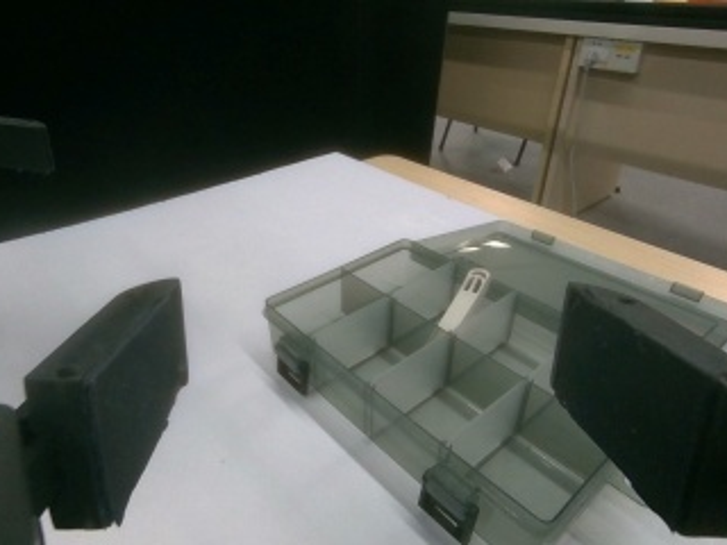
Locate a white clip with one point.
(462, 303)
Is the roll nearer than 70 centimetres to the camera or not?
Can't see any roll.
